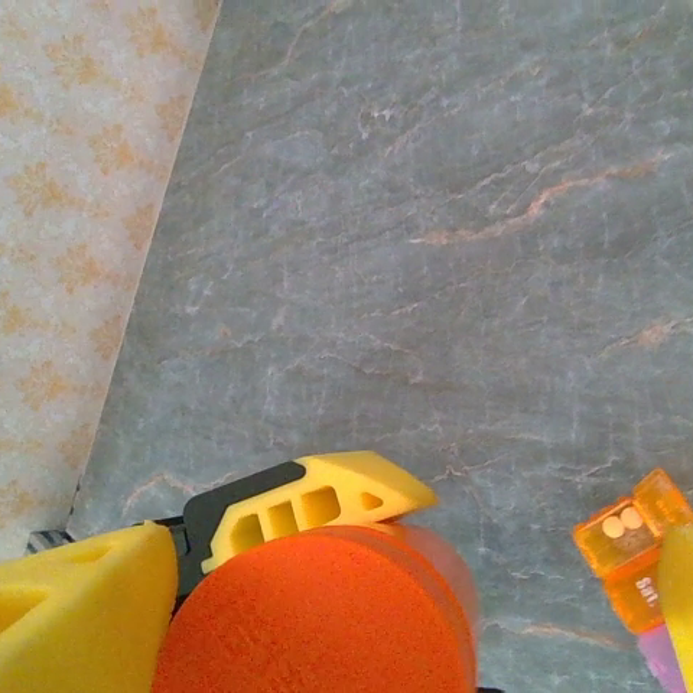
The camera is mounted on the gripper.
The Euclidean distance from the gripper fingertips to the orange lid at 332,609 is 17 millimeters.
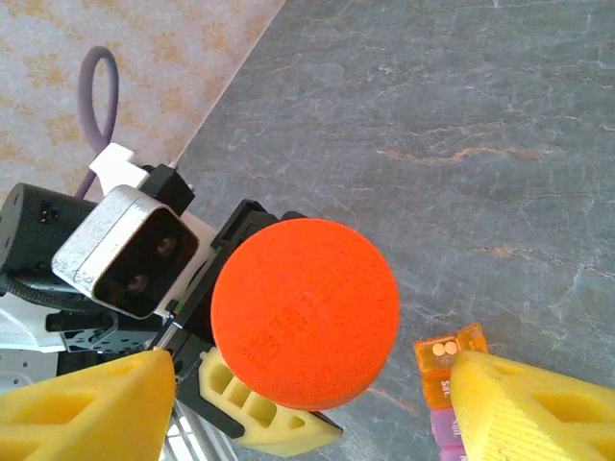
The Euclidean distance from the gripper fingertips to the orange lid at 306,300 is 17 millimeters.
